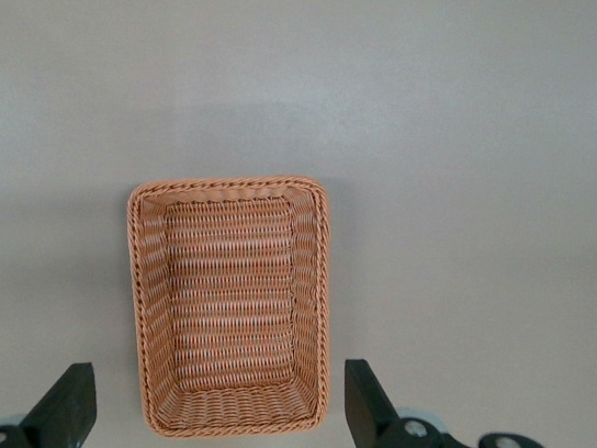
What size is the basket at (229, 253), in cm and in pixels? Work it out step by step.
Physical size ≈ 33.2 cm
Edge pixels: (226, 179), (236, 434)
Size in pixels = √((236 − 226)² + (434 − 179)²) = 255 px
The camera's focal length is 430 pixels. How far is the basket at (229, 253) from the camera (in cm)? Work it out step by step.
Distance from the camera = focal length × physical size / size in pixels = 430 × 33.2 / 255 = 56.0 cm
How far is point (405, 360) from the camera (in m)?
0.607
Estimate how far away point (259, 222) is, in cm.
57.1
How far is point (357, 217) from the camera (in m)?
0.577
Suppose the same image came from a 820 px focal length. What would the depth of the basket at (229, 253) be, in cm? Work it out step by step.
Distance from the camera = focal length × physical size / size in pixels = 820 × 33.2 / 255 = 106.8 cm
